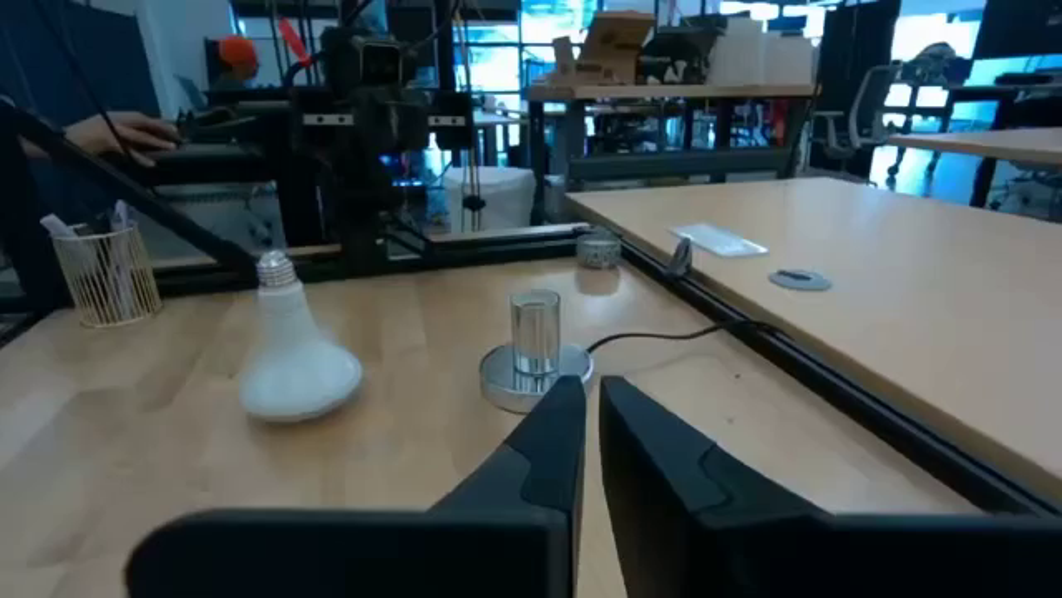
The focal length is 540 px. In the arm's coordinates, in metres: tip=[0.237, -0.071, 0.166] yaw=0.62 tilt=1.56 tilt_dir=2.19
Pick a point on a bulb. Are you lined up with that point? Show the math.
Bulb: pixel (301, 381)
Spot straight below the gripper: below the picture
Error right in the picture ≈ -0.187 m
Error up in the picture ≈ 0.255 m
Picture right, in the arm's axes = (cos(yaw), sin(yaw)) = (cos(0.62), sin(0.62)) = (0.814, 0.581)
Picture up, in the arm's axes = (-sin(yaw), cos(yaw)) = (-0.581, 0.814)
Move = error right · picture right + error up · picture up = -0.187 · (0.814, 0.581) + 0.255 · (-0.581, 0.814) = (-0.300, 0.099) m
New position = tip + move = (0.237, -0.071) + (-0.300, 0.099) = (-0.063, 0.028) m
Length of the move = √((-0.300)² + 0.099²) = 0.316 m
Lined up (within 0.02 m)? 0.316 ≥ 0.02, so no
